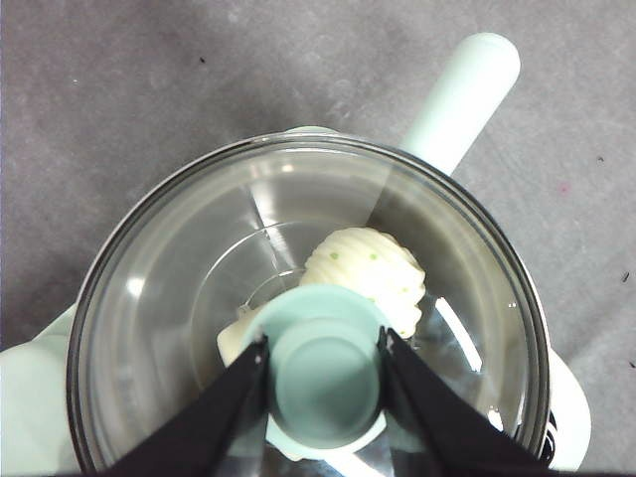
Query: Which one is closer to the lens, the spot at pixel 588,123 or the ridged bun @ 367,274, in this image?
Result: the ridged bun @ 367,274
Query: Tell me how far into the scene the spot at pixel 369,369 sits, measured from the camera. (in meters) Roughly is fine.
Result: around 0.11 meters
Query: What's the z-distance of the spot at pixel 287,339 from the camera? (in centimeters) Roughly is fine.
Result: around 11 centimeters
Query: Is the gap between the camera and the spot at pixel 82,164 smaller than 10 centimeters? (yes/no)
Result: no
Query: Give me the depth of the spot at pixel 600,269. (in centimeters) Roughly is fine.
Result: around 33 centimeters
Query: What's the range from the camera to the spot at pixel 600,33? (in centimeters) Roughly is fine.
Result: around 34 centimeters
